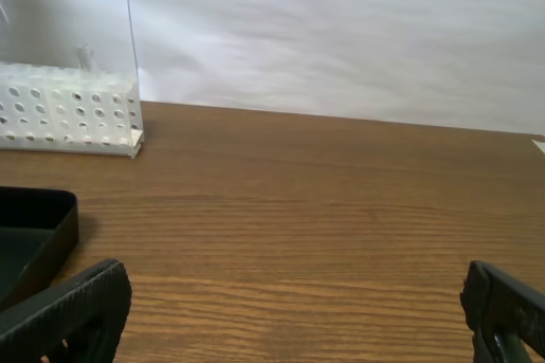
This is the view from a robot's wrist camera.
the white perforated rack at 43,108 offset from the gripper tips along pointing direction	30.0 cm
the white perforated rack at 43,108 left-right relation to gripper	left
the black tray at 17,221 lateral position vs fingertips	27.2 cm to the left
